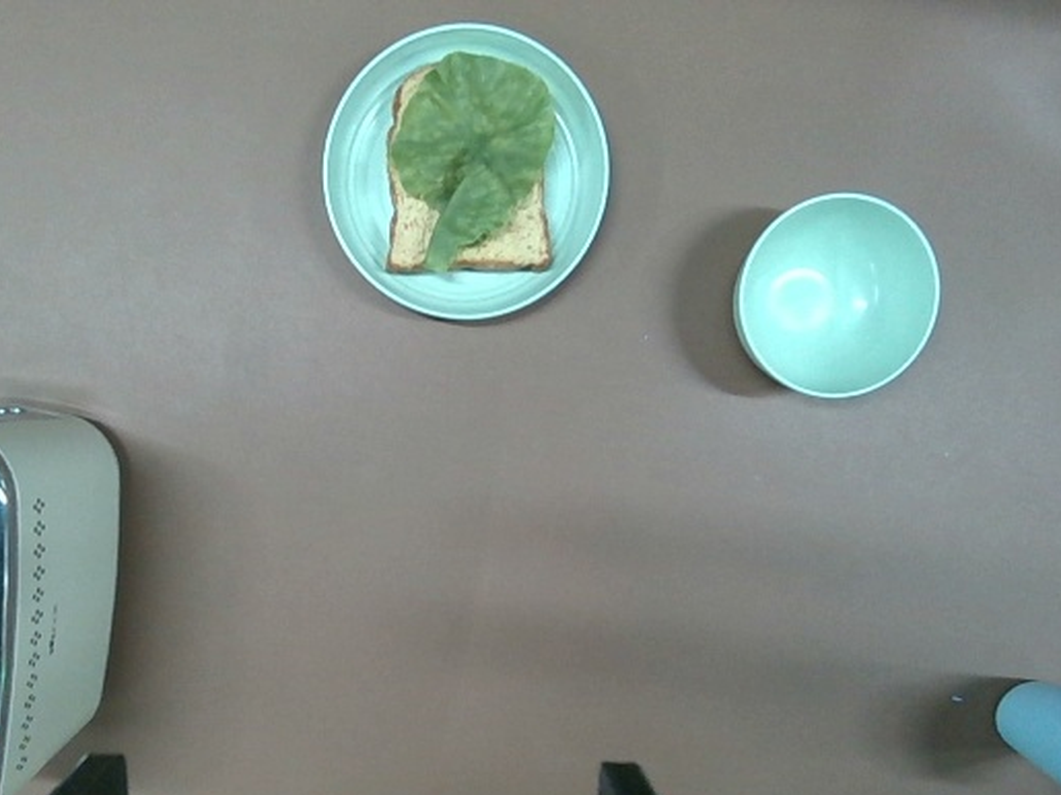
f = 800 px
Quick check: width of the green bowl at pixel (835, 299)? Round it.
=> 13 cm
